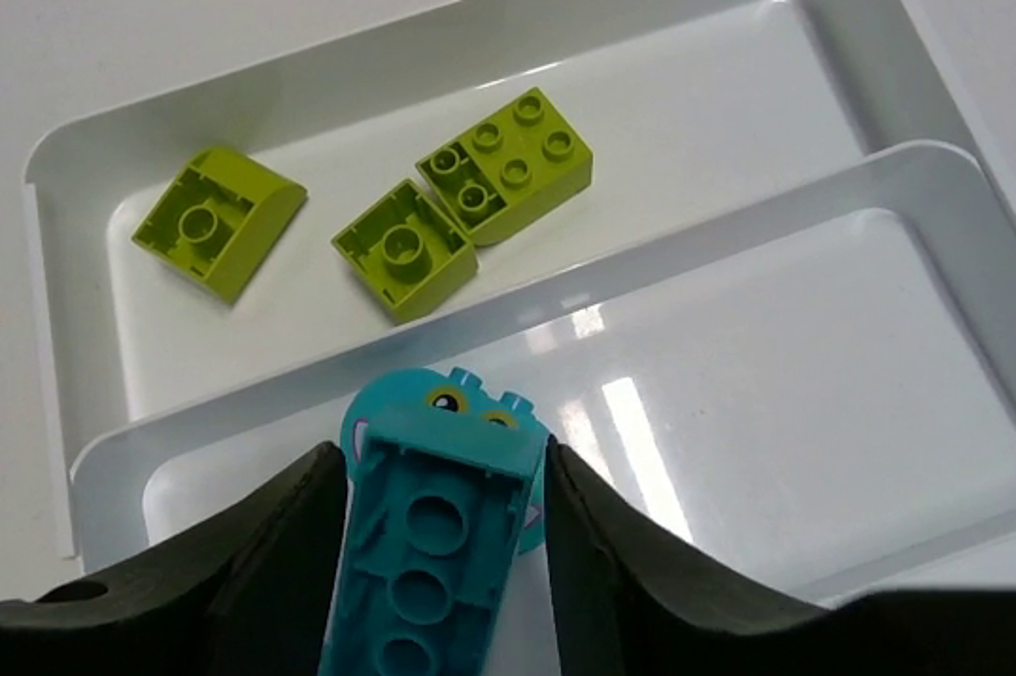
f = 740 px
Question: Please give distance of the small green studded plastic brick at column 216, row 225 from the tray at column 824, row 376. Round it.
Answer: 0.19 meters

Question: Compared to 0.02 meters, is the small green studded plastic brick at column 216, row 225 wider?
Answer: Yep

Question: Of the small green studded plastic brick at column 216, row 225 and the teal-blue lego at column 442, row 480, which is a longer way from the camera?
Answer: The small green studded plastic brick

